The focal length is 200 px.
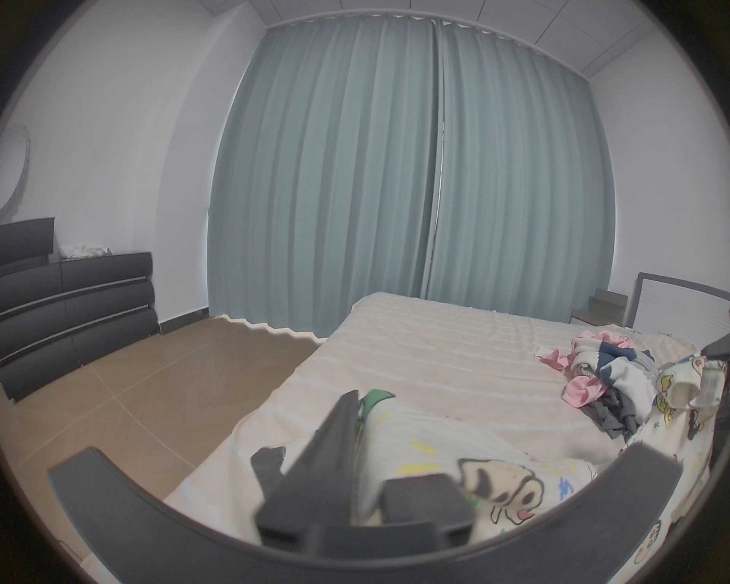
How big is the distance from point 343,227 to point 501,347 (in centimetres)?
103.8

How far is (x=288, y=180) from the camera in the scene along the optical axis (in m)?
1.160

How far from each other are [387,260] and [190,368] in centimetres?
125.8

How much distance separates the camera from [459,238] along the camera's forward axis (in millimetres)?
1082

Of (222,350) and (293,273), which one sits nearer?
(222,350)

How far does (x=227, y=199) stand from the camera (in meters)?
1.197

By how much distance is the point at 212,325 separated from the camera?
50.44 inches

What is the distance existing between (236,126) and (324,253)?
4.190 ft

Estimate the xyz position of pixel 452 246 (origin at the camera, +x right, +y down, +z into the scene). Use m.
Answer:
(0.530, -0.273, 1.108)

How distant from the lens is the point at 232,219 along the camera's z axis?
123.2 centimetres

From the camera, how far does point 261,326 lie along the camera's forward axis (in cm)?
142.7

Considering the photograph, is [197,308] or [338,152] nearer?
[338,152]

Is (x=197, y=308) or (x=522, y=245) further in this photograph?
(x=197, y=308)

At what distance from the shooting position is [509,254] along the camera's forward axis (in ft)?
3.517

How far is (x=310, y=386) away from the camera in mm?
285

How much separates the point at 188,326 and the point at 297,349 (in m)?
0.920

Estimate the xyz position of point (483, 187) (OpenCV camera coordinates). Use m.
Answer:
(0.743, -0.645, 1.019)

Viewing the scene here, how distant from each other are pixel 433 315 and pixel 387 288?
0.492m

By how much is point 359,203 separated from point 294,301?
2.560 feet

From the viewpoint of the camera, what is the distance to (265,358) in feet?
3.373

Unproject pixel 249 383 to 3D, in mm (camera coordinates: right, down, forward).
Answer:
(-539, 434, 802)
